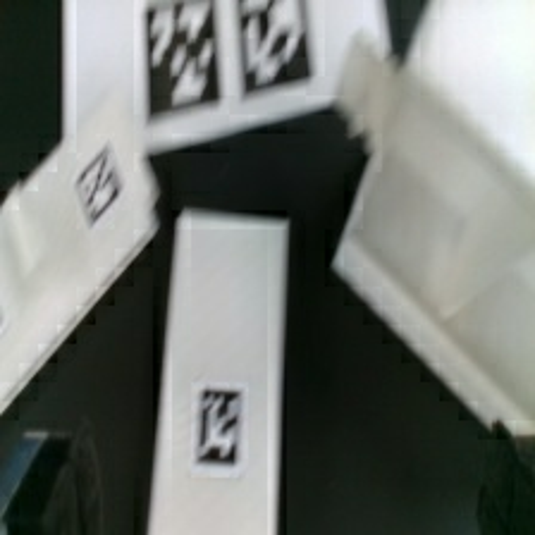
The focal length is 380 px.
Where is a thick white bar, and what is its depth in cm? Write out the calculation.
Position in the image: (225, 321)
Edge pixels: (167, 371), (281, 379)
Apparent size = √((281 − 167)² + (379 − 371)²) = 114 px
Actual size ≈ 5.7 cm
Distance = focal length × actual size ÷ apparent size = 380 × 5.7 ÷ 114 = 19.0 cm
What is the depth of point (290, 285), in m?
0.230
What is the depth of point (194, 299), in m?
0.196
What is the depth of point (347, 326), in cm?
22.7
